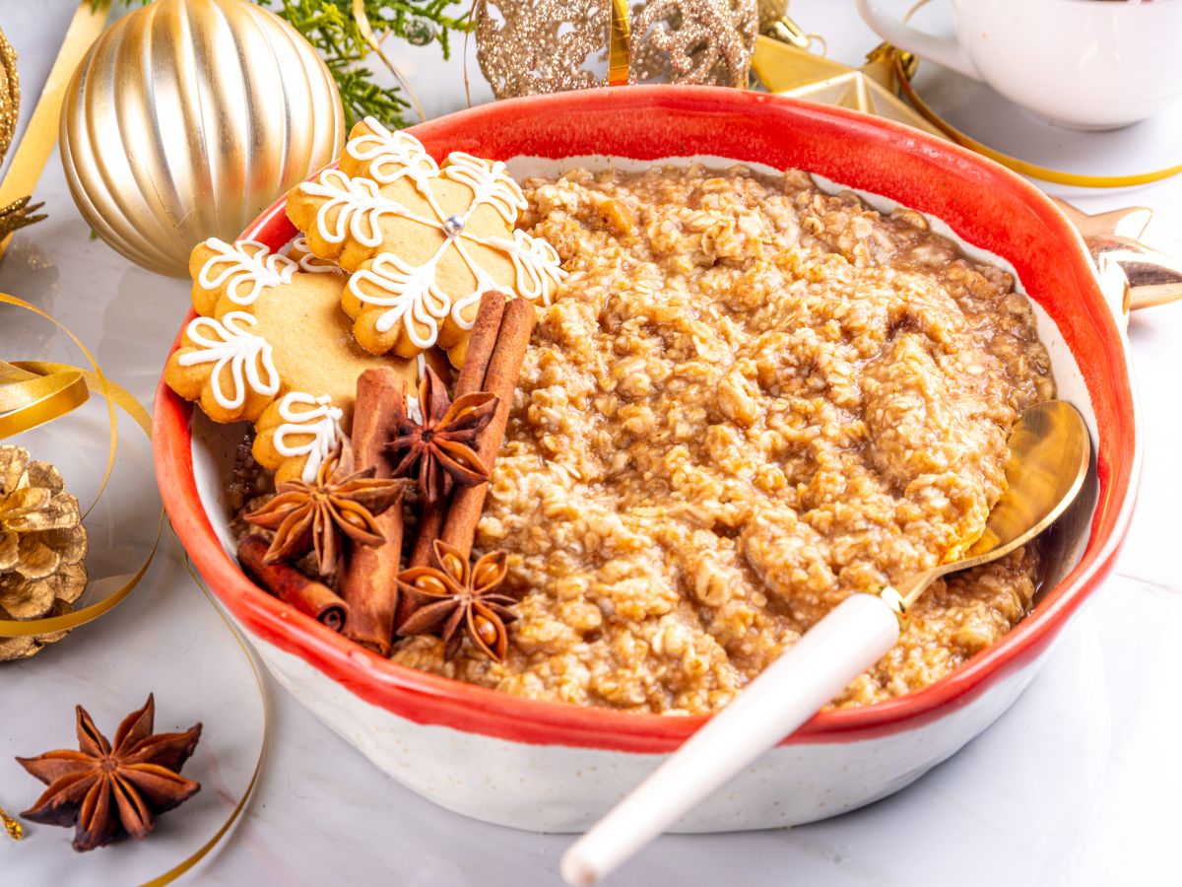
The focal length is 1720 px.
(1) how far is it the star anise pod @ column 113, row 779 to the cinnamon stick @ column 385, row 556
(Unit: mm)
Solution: 67 mm.
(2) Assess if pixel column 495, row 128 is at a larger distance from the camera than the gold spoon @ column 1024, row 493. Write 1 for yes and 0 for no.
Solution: 1
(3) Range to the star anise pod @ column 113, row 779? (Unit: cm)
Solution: 32.3 cm.
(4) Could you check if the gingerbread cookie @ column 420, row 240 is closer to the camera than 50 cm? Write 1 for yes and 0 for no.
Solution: 1
